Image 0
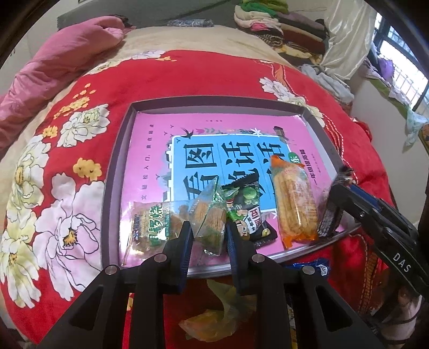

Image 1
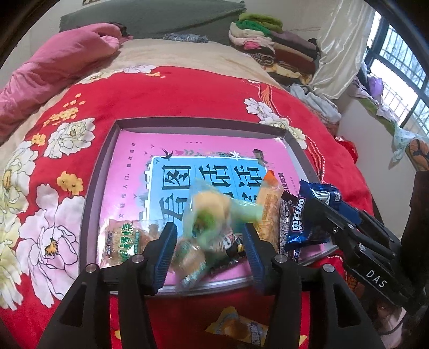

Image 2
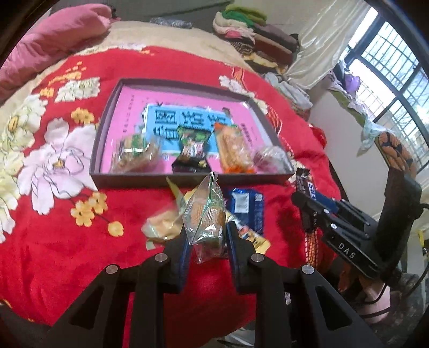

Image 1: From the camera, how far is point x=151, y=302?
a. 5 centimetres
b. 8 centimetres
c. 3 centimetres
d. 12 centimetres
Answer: d
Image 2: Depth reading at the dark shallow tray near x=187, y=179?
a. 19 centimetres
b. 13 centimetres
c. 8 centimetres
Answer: a
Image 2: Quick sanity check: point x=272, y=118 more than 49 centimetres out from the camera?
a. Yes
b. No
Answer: b
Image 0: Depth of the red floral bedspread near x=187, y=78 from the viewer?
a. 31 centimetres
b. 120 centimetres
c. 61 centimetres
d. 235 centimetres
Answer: a
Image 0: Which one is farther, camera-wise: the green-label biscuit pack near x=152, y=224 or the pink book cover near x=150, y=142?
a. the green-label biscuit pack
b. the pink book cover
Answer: b
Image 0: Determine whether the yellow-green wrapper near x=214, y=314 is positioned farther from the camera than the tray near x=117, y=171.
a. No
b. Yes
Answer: a
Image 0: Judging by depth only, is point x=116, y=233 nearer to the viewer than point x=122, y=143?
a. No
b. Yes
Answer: b
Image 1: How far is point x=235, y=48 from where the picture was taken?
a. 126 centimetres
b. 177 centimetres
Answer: a
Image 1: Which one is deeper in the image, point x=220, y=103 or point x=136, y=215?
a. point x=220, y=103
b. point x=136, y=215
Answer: a
